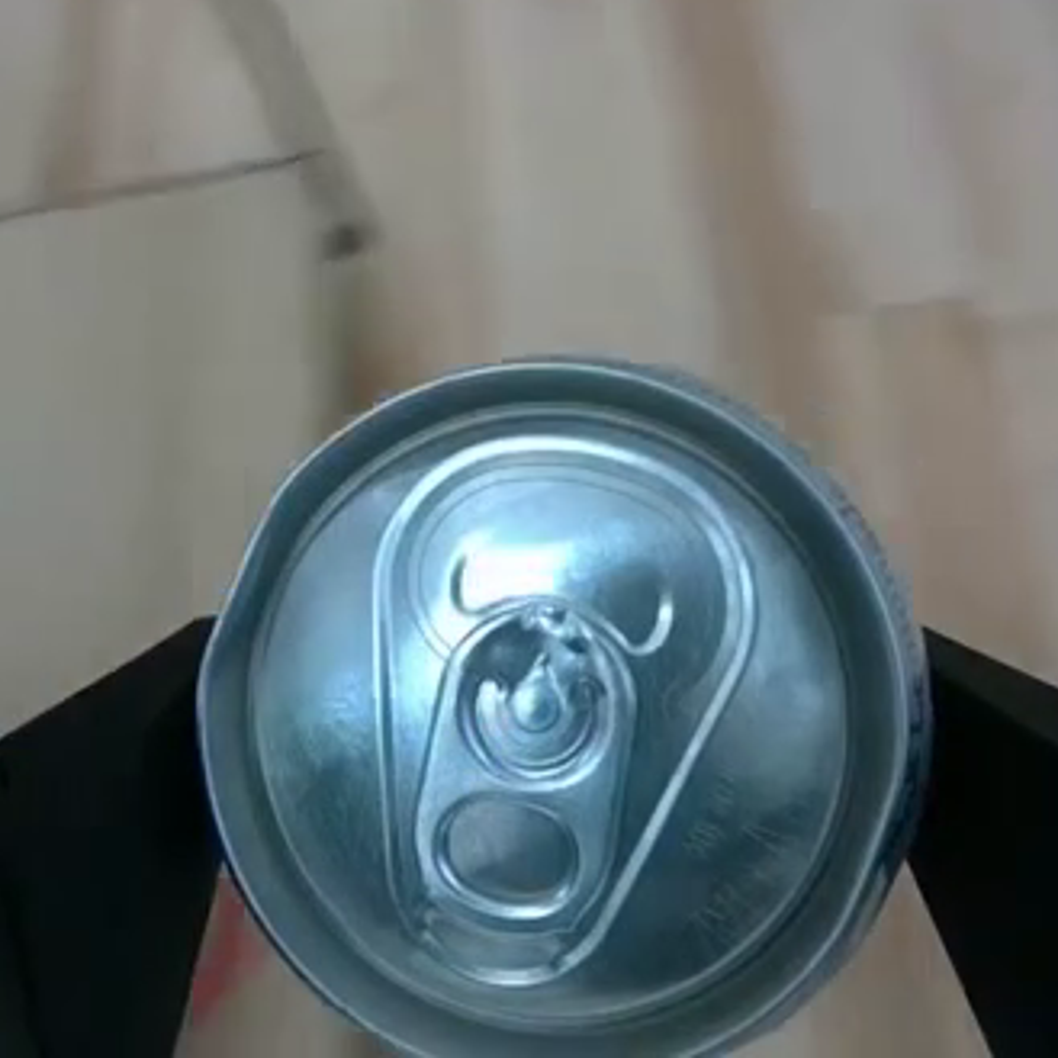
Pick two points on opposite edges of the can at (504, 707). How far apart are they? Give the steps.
True span: about 6.0 cm
Edges: (200, 707), (927, 707)
Apparent span = 927 - 200 = 727 px
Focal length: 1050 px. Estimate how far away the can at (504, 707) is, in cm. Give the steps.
Distance = focal length * true span / apparent span = 1050 * 6.0 / 727 = 8.7 cm
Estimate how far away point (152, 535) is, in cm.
31.1
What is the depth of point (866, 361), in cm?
33.0
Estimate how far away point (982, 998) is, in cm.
8.5
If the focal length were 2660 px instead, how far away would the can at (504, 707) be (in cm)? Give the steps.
Distance = focal length * true span / apparent span = 2660 * 6.0 / 727 = 22.0 cm
